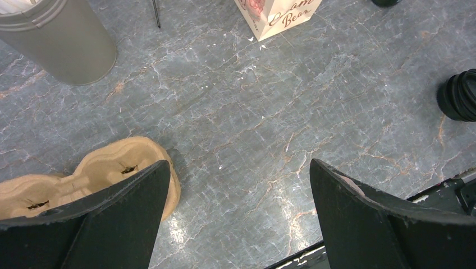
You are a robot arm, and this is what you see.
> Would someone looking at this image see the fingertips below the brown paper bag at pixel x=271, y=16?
Yes.
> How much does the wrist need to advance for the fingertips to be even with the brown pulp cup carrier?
0.042 m.
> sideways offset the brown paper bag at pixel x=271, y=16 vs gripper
Right by 0.050 m.
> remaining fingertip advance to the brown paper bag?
0.291 m.
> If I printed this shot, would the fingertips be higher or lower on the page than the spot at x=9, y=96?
Lower.
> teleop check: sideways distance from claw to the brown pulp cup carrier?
Left by 0.231 m.
